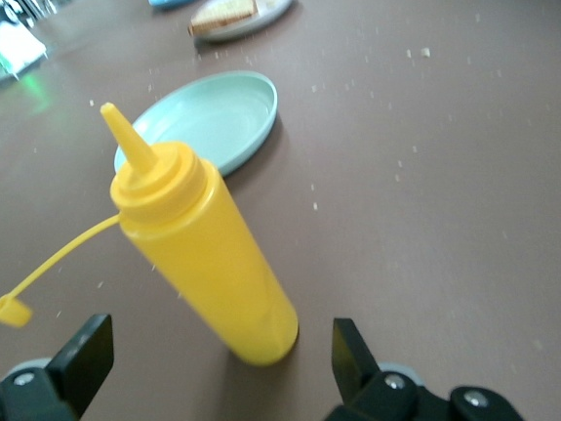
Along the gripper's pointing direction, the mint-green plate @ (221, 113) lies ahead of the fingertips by 31 cm.
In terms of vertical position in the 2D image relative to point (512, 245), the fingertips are further down.
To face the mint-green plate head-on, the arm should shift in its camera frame up.
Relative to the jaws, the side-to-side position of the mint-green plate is 2 cm to the left.
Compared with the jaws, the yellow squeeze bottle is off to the left.
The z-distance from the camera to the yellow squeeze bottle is 14 cm.
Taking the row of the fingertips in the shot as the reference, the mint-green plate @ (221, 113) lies above it.
